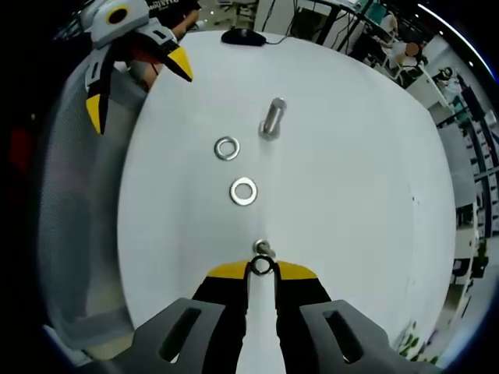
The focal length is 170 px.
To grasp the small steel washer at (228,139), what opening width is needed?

1.4 inches

